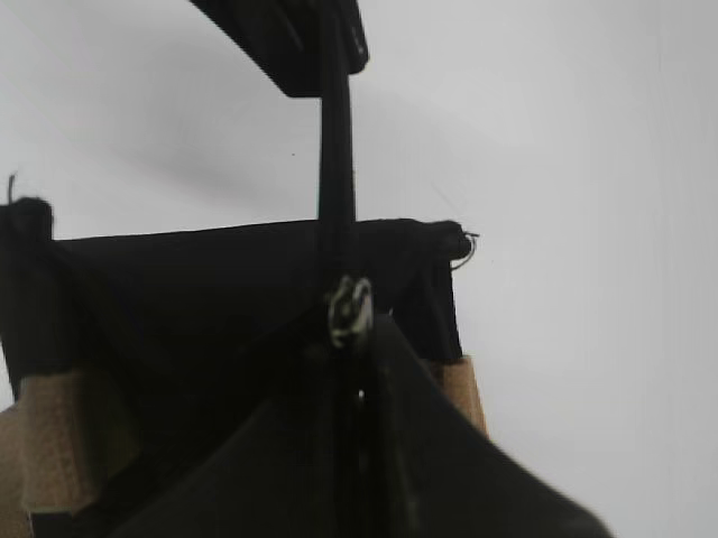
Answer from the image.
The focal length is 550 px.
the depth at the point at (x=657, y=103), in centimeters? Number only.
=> 47.8
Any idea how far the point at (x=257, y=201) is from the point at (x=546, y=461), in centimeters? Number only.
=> 23.7
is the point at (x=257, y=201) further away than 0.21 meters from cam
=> yes
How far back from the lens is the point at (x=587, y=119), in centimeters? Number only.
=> 43.6
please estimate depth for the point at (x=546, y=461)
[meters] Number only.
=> 0.344
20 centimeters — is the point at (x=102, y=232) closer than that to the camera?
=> no
